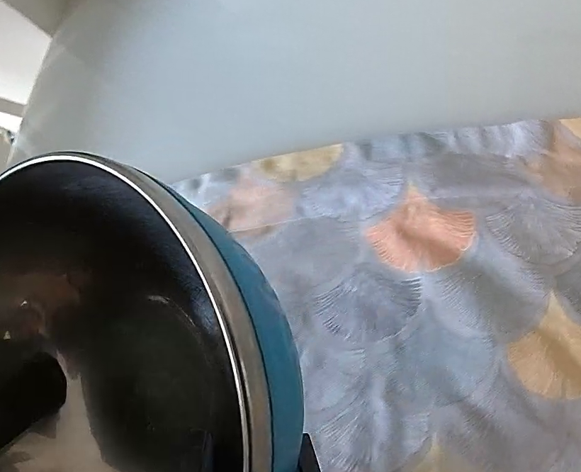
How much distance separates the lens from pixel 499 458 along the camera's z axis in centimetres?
15.8

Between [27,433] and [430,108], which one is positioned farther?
[430,108]

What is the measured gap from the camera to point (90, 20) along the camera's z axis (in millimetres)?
468

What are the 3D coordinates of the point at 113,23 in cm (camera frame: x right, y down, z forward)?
(-19.1, -25.8, 43.6)

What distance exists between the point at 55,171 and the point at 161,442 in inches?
3.55

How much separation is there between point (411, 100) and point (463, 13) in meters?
0.096

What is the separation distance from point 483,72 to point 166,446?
0.864ft

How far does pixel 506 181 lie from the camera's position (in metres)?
0.210

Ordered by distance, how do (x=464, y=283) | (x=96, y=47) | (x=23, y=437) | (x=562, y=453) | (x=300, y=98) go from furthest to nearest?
1. (x=96, y=47)
2. (x=300, y=98)
3. (x=464, y=283)
4. (x=562, y=453)
5. (x=23, y=437)

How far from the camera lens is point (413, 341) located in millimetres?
196

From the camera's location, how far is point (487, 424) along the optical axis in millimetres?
167

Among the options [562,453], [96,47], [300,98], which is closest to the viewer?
[562,453]

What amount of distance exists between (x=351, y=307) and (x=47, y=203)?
150 mm

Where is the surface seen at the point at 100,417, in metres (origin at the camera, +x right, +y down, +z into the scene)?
(-0.063, 0.059, 0.127)

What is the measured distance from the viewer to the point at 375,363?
198 mm

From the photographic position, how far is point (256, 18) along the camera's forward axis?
334mm

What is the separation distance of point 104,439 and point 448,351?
0.151 metres

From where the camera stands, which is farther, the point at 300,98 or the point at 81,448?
the point at 300,98

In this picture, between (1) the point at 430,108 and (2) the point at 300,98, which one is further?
(2) the point at 300,98

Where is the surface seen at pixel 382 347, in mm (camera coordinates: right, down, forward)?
(45, 51, 200)

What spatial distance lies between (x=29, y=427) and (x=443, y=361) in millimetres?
173

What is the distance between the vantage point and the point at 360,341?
205mm

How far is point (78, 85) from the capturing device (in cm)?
40.7
